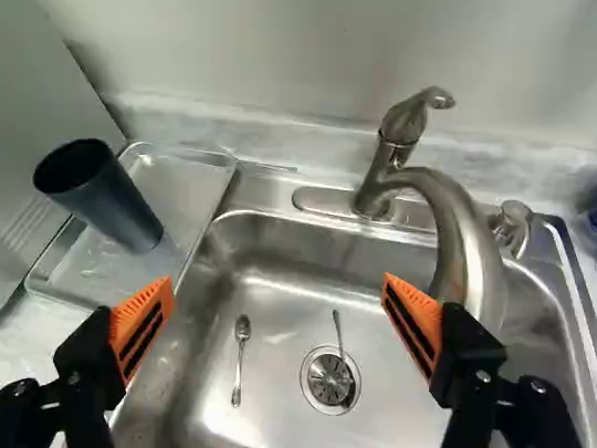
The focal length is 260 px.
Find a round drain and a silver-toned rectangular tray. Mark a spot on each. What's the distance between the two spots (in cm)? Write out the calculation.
Round drain: pixel (330, 378), depth ≈ 50.9 cm
Silver-toned rectangular tray: pixel (84, 268), depth ≈ 41.8 cm
Gap across the image ≈ 46.8 cm
Depth gap = 50.9 − 41.8 = 9.1 cm
Total distance = √(gap across the image² + depth gap²) = √(46.8² + 9.1²) = 47.7 cm
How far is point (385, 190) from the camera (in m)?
0.345
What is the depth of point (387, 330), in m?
0.540
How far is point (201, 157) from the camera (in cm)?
51.8
